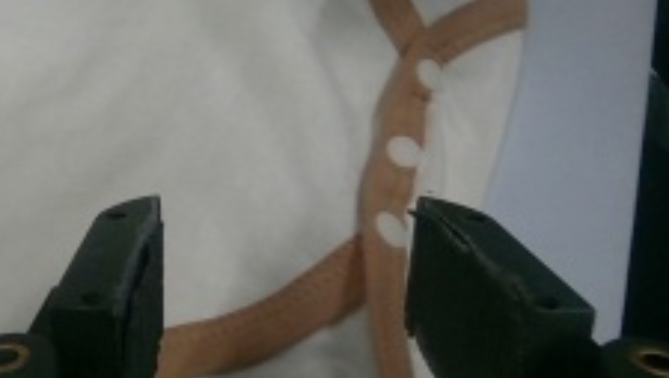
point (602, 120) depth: 20.3 cm.
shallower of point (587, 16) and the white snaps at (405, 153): The white snaps at (405, 153).
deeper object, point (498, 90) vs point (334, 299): Point (498, 90).
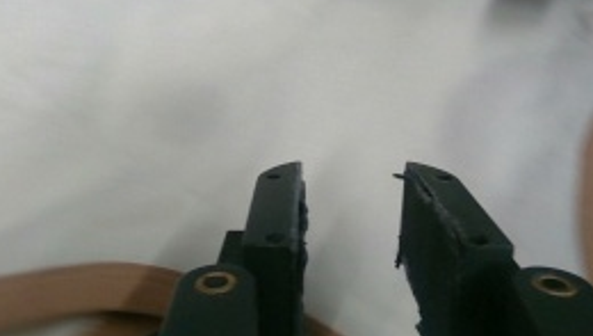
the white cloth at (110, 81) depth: 15.5 cm.
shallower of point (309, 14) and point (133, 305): Point (133, 305).
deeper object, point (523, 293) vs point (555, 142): Point (555, 142).
